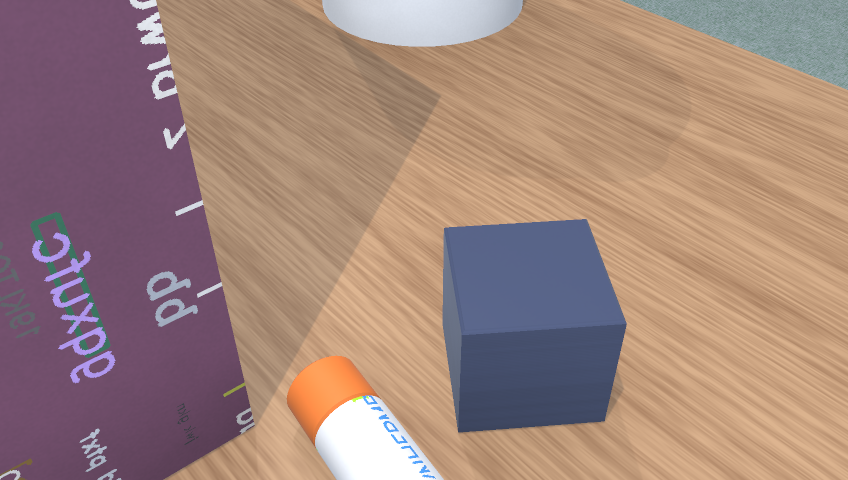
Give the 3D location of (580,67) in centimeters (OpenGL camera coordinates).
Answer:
(6.0, 6.6, -30.9)

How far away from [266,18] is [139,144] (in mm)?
231

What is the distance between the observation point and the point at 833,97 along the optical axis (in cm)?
29.1

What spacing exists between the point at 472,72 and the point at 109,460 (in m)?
0.199

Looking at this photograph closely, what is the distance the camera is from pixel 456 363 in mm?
175

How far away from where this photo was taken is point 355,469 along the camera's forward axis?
0.158 meters

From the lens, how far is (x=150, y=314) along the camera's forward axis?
0.480ft

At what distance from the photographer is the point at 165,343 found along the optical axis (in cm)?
15.2

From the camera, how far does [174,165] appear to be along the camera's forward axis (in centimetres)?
13.3

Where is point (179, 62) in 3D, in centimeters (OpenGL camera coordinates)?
(-9.5, 6.9, -31.4)

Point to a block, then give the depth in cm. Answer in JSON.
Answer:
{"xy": [529, 325], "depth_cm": 16.1}

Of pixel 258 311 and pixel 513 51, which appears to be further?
pixel 513 51

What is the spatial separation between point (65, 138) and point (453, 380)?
10.0cm

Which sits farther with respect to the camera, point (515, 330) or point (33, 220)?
point (515, 330)

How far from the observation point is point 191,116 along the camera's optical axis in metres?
0.284

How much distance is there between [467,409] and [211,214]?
0.355ft

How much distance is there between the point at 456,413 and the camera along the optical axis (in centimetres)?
18.2

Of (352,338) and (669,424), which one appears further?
(352,338)
